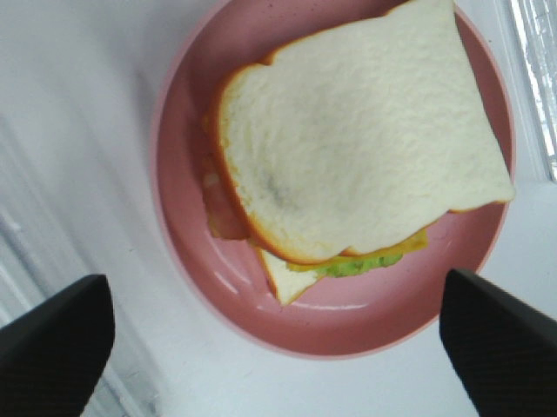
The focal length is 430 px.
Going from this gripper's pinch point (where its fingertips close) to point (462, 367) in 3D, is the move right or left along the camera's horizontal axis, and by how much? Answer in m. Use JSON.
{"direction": "right", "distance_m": 0.048}

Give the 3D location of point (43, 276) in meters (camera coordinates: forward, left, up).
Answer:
(0.215, 0.115, -0.043)

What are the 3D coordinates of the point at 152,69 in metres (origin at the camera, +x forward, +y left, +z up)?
(0.217, 0.062, 0.061)

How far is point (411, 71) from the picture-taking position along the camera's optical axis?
194 mm

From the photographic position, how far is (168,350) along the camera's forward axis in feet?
0.790

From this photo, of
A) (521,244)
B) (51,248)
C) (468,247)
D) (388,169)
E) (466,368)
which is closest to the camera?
(466,368)

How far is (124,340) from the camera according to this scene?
23.2 centimetres

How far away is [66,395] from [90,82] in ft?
0.509

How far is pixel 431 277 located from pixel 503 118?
104mm

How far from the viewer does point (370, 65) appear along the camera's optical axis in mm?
189

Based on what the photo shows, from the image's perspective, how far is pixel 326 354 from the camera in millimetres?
238

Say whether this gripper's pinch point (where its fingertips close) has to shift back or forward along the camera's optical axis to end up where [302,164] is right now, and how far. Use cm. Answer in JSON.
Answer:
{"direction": "forward", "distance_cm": 6.3}

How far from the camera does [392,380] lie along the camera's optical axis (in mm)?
291

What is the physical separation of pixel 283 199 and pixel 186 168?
2.46 inches

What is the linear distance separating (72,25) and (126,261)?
11.8 centimetres

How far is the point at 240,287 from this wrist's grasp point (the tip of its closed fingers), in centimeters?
11.9

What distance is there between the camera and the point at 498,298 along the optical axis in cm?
9.9

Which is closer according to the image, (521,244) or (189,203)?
(189,203)

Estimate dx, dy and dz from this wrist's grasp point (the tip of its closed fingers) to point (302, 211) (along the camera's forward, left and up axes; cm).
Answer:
(6.5, -1.1, 2.2)

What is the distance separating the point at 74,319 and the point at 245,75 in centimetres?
11.9

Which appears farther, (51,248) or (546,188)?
(546,188)

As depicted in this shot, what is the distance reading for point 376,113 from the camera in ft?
0.622

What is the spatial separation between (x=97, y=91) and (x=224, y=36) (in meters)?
0.067

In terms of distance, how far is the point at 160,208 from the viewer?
0.665 ft

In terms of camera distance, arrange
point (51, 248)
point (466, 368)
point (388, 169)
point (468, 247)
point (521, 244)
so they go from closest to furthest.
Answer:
point (466, 368), point (388, 169), point (51, 248), point (468, 247), point (521, 244)

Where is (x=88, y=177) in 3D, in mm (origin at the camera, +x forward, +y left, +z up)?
(215, 94, 6)
